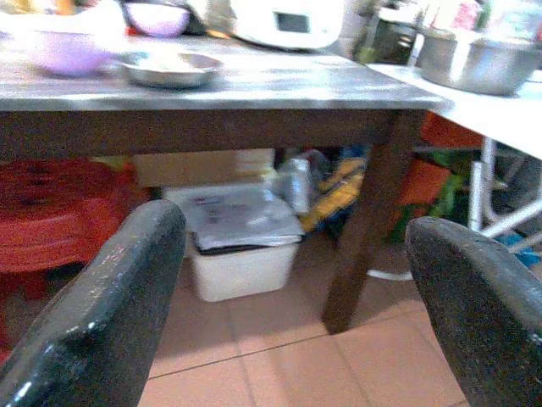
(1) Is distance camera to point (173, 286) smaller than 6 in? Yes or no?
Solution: yes
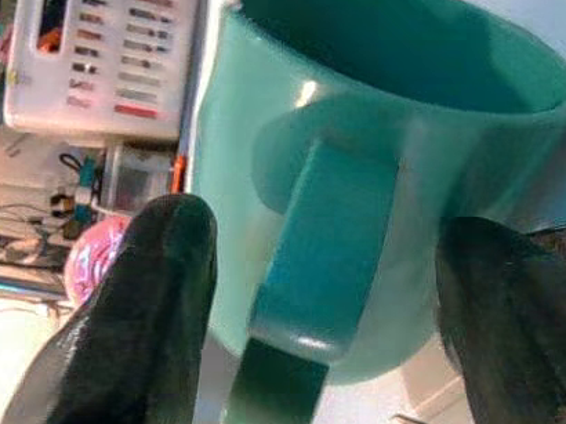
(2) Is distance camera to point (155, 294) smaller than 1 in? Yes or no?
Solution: no
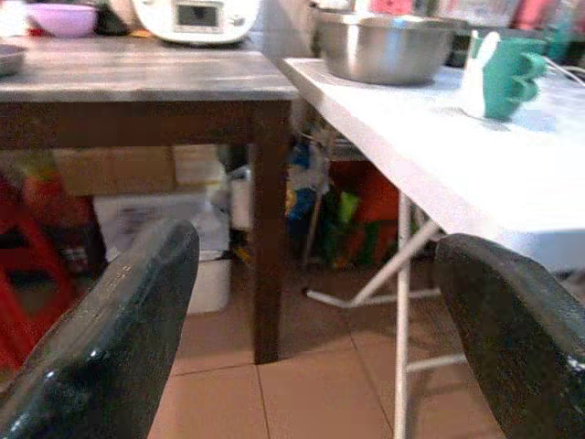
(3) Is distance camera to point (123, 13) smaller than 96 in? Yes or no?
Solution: yes
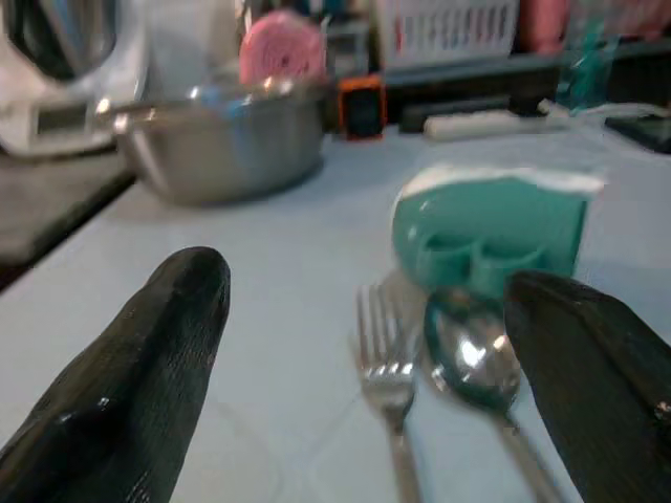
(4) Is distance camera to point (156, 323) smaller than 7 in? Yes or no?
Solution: yes
